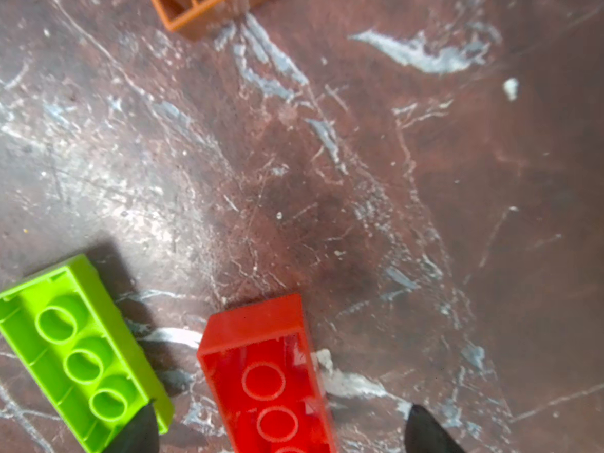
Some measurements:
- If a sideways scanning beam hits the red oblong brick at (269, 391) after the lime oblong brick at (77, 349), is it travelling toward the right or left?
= right
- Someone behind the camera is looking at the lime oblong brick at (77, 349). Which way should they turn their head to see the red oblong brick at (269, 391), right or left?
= right
